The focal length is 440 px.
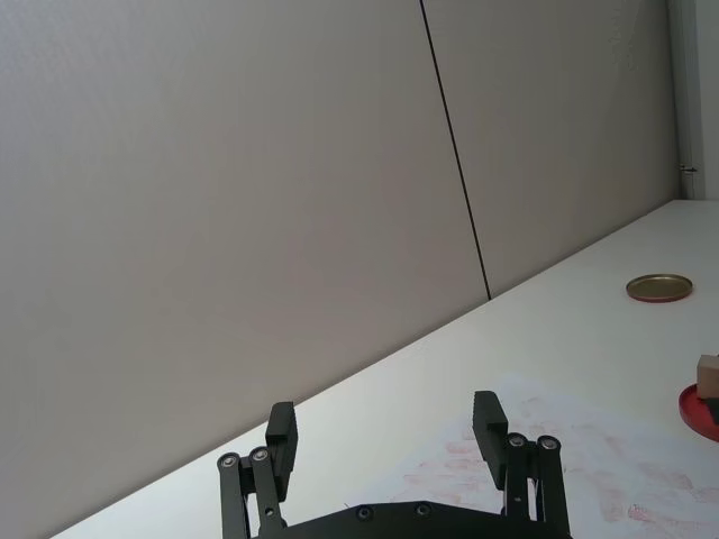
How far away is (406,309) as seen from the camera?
21.49 inches

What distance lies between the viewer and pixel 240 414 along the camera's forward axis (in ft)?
1.528

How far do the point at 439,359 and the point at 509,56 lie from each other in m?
0.396

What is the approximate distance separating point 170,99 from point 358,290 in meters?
0.273

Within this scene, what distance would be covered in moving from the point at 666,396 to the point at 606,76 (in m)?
0.505

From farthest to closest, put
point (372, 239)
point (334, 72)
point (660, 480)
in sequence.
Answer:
point (372, 239)
point (334, 72)
point (660, 480)

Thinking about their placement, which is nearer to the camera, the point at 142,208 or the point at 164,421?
the point at 142,208

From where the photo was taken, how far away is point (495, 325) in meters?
0.535

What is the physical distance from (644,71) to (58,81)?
78.7 centimetres

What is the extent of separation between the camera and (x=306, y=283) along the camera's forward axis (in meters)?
0.481

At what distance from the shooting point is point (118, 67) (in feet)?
1.235

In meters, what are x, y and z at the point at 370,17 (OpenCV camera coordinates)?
(0.010, -0.266, 0.477)

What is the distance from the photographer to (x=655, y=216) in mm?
728

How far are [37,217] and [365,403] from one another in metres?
0.341

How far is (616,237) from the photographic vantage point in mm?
684

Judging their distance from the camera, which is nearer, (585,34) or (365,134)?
(365,134)

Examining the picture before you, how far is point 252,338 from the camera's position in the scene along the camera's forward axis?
0.462 metres

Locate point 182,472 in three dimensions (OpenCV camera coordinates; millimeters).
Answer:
(-175, 205, 430)

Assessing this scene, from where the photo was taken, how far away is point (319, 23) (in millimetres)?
452

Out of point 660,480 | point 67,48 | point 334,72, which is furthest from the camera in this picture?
point 334,72

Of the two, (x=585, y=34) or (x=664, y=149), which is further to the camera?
(x=664, y=149)

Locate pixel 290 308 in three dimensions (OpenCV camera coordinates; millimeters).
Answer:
(-76, 49, 476)

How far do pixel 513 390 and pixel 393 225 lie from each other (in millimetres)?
223
